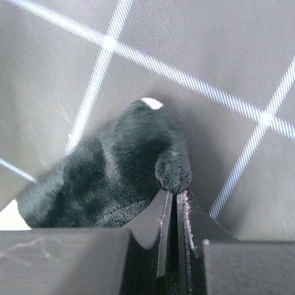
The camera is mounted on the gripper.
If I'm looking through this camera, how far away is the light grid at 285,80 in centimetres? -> 14.5 centimetres
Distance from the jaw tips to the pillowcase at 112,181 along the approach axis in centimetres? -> 1.2 centimetres
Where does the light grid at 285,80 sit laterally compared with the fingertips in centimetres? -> 6.2 centimetres right
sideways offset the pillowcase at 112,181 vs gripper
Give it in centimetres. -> 3.9 centimetres left
